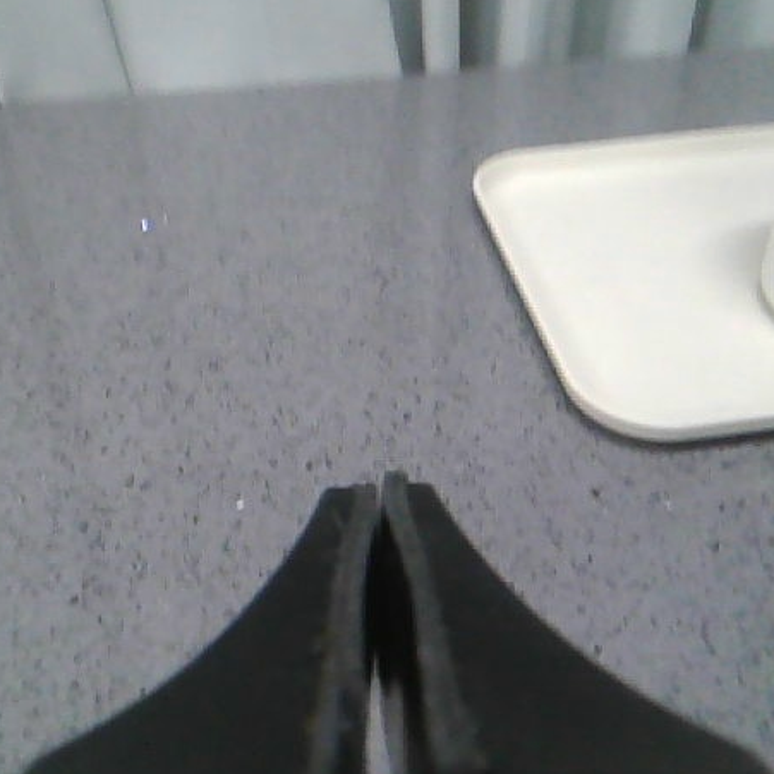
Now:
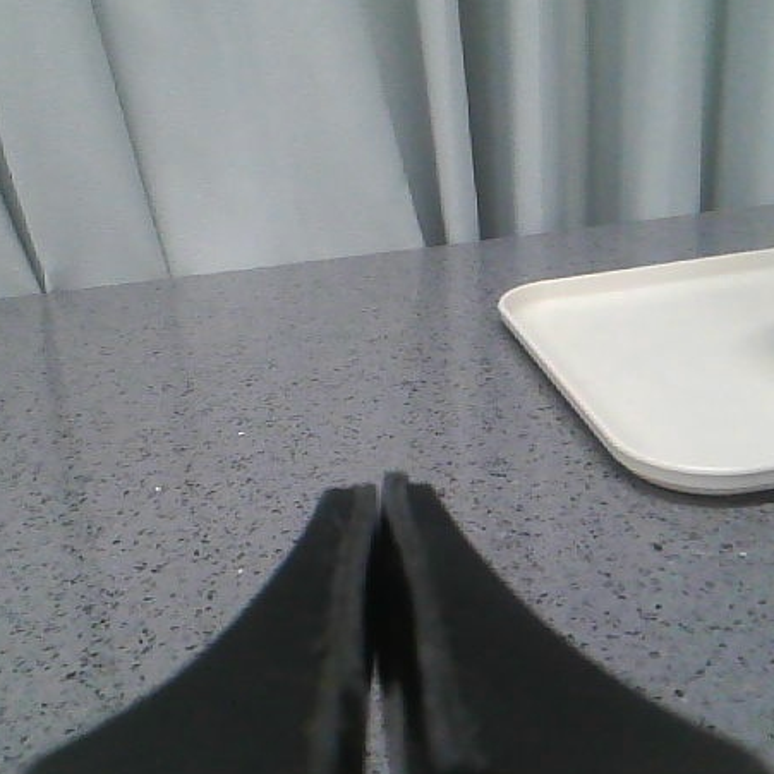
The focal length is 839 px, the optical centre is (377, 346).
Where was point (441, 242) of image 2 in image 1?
[419, 69]
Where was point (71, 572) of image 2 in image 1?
[64, 483]
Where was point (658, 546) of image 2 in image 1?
[596, 492]
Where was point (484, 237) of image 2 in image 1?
[464, 66]
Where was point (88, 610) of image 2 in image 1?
[84, 528]
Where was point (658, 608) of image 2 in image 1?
[589, 560]
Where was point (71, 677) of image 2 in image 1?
[74, 601]
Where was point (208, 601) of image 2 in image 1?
[194, 526]
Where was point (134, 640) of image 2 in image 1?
[129, 566]
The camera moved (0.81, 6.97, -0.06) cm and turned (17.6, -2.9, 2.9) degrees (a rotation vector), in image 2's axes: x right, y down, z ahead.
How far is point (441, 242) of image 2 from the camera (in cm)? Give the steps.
Same point in image 1: (419, 69)
Lens distortion: small
Corrected for the turn = (419, 69) rotated by (-17.6, 2.9, -2.9) degrees = (452, 333)
Parallax in y = 333 - 242 = 91 px
Pixels from centre = 333 - 346 = -13 px
Depth = (focal length * move down - pixels from centre * move ahead) / parallax = (839 * 6.97 - (-13) * (-0.06)) / 91 = (5847.83 - 0.78) / 91 = 5847.05 / 91 = 64.3 cm
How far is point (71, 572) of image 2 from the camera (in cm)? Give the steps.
Same point in image 1: (64, 483)
Lens distortion: small
Corrected for the turn = (64, 483) rotated by (-17.6, 2.9, -2.9) degrees = (96, 783)
Parallax in y = 783 - 572 = 211 px
Pixels from centre = 783 - 346 = 437 px
Depth = (focal length * move down - pixels from centre * move ahead) / parallax = (839 * 6.97 - 437 * (-0.06)) / 211 = (5847.83 - (-26.22)) / 211 = 5874.05 / 211 = 27.8 cm
